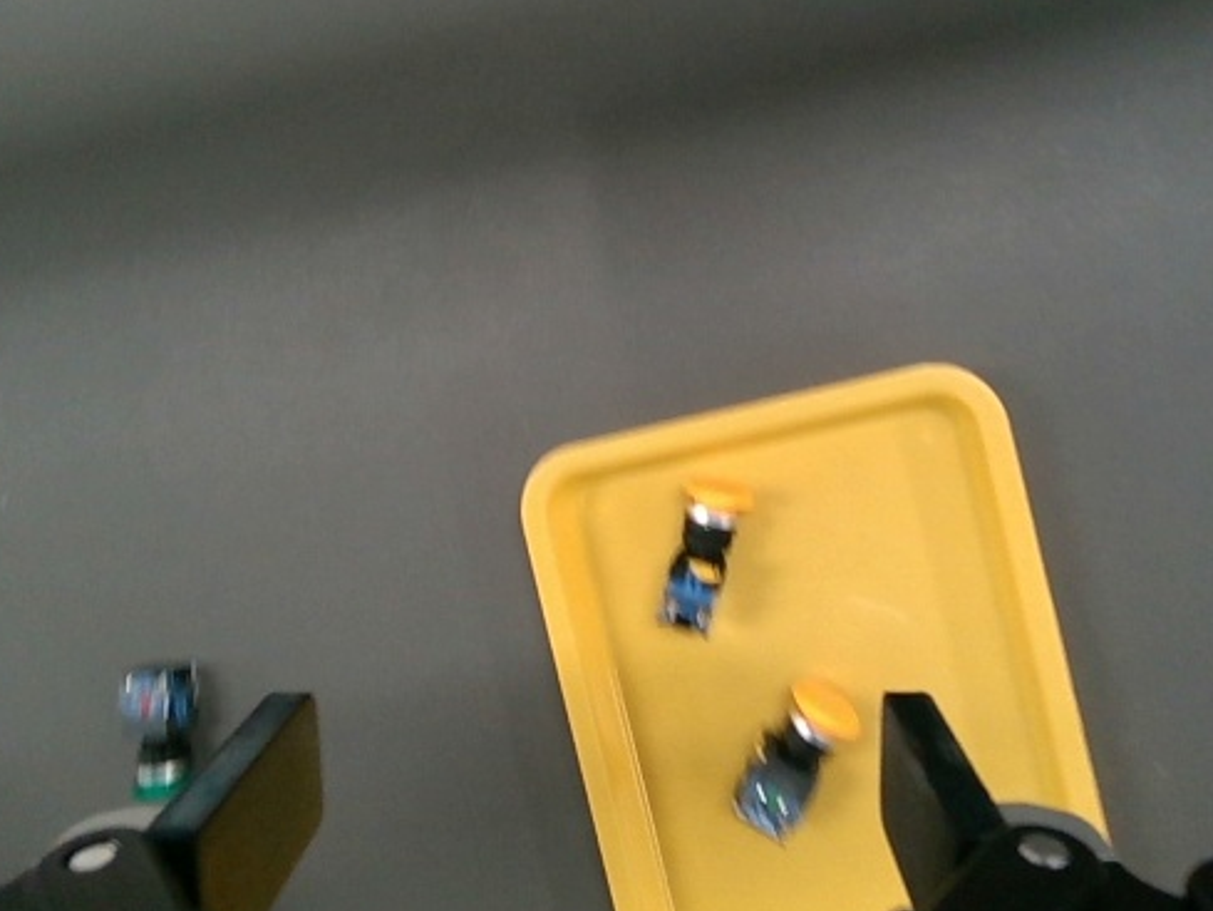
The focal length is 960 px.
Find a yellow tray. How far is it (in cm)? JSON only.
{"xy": [889, 572], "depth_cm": 52.4}
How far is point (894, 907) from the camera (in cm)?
53.0
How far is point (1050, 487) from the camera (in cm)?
50.8
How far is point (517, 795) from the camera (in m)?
0.58
